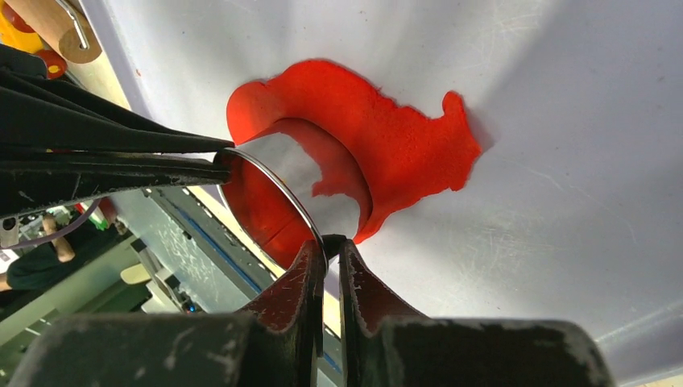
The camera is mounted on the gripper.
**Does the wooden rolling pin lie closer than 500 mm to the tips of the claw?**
yes

